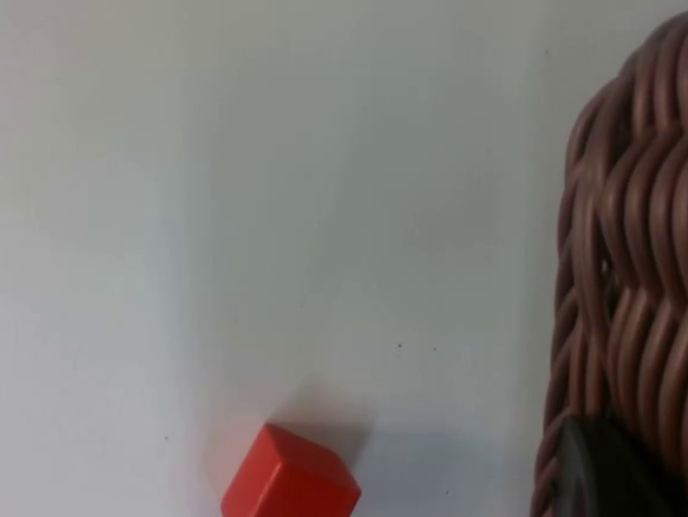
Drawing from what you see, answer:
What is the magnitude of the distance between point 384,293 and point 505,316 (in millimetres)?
46

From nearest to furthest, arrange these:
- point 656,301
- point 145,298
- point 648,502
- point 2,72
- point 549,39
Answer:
point 648,502
point 656,301
point 2,72
point 145,298
point 549,39

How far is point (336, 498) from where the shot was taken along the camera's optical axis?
0.681 ft

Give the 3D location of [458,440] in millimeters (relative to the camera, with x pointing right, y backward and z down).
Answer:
(40, -252, 64)

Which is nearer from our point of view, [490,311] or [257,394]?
[257,394]

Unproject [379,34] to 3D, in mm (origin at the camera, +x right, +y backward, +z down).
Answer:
(11, -219, -67)

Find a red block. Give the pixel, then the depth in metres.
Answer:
(290,490), 0.202 metres

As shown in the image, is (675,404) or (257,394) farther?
(257,394)

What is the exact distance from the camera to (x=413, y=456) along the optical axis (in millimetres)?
247

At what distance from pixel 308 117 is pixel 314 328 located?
65 mm

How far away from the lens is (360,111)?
22.1 cm

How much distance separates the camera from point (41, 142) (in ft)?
0.641

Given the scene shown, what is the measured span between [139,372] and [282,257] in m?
0.054

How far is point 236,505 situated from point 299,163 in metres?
0.102

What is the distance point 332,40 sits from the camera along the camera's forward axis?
21.5 cm

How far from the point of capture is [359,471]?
24.2 centimetres

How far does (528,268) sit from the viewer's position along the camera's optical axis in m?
0.249

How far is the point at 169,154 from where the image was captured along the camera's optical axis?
206 millimetres
